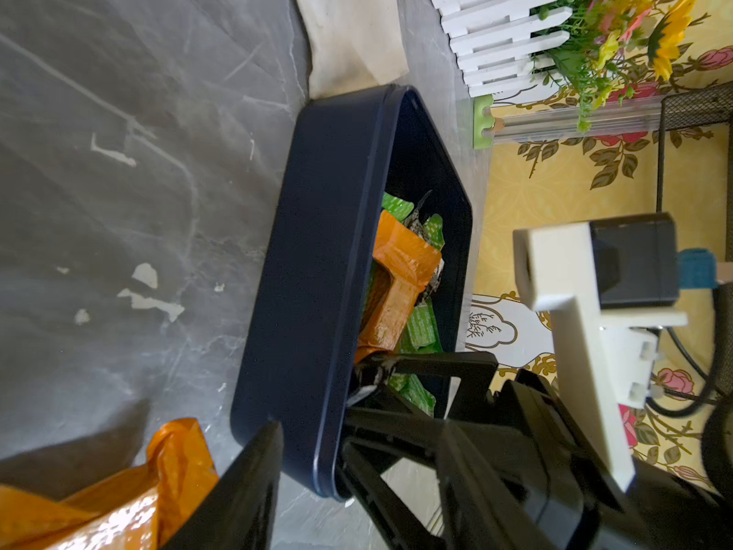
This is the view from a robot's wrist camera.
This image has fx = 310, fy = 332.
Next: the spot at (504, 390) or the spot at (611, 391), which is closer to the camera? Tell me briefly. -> Looks like the spot at (611, 391).
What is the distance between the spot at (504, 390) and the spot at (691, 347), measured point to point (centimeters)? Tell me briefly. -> ~59.0 cm
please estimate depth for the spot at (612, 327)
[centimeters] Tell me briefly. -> 11.4 cm from the camera.
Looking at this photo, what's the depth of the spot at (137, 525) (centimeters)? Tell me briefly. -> Maybe 9.9 cm.
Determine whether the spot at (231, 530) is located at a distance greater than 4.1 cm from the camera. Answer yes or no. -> yes
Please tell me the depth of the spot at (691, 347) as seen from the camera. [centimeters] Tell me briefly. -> I'd estimate 52.6 cm.
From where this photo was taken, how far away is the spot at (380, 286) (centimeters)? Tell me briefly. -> Maybe 18.5 cm.
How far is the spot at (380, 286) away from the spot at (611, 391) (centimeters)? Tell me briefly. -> Approximately 11.1 cm.
